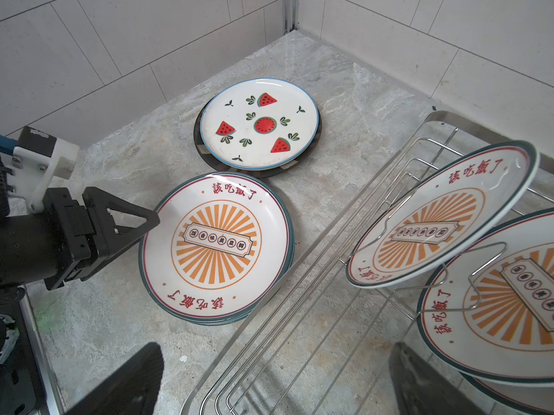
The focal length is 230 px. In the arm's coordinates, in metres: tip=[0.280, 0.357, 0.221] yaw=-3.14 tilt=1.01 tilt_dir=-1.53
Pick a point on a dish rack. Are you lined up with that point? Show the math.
Dish rack: pixel (309, 260)
Spot straight below the gripper: (278, 367)
Error right in the image: about 0.045 m
Error up in the image: about 0.119 m
Image right, in the arm's axes = (cos(yaw), sin(yaw)) = (cos(-3.14), sin(-3.14)) = (-1.000, -0.002)
Image up, in the arm's axes = (-sin(yaw), cos(yaw)) = (0.002, -1.000)
Move = error right * image right + error up * image up = 0.045 * (-1.000, -0.002) + 0.119 * (0.002, -1.000) = (-0.045, -0.119) m
Target = tip + move = (0.280, 0.357) + (-0.045, -0.119) = (0.235, 0.238) m
Distance to move = sqrt((-0.045)^2 + (-0.119)^2) = 0.127 m
Lined up (within 0.02 m)? 0.127 >= 0.02, so no
